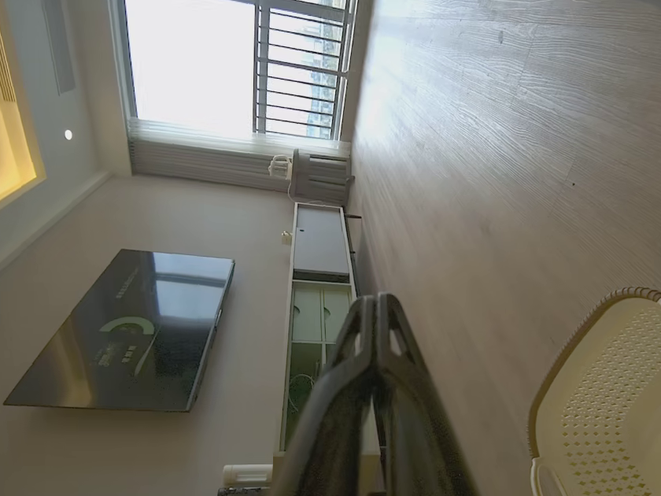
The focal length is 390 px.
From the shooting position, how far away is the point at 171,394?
190.2 cm

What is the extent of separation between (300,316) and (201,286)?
970 mm

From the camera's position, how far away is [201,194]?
12.512ft

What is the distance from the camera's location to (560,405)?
46.7 centimetres

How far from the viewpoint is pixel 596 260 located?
59.3 centimetres

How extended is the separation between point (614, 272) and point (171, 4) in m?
4.33

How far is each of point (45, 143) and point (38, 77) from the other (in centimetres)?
51.7

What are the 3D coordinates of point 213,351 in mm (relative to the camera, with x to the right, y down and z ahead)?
(-631, 565, 2199)

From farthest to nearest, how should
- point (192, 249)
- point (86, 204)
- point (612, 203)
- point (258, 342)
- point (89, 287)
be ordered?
point (86, 204) > point (192, 249) > point (89, 287) > point (258, 342) > point (612, 203)

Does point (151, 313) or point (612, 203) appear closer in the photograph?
point (612, 203)

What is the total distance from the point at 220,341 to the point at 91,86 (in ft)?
9.76

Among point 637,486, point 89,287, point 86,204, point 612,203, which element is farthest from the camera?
point 86,204

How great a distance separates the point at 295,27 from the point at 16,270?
294.3cm

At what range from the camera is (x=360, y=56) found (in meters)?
3.42

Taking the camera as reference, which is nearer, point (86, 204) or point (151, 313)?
point (151, 313)

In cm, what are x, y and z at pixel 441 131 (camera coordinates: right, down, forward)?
(40.3, -42.3, 136.0)

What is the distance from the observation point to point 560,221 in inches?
27.07

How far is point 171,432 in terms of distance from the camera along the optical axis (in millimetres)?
1831

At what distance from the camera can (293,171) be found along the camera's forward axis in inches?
137.98

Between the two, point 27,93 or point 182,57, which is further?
point 182,57

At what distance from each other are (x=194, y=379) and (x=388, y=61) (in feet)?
6.92

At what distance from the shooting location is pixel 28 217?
3176 mm

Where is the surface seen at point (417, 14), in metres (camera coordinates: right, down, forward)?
(0.405, -1.091, 1.747)
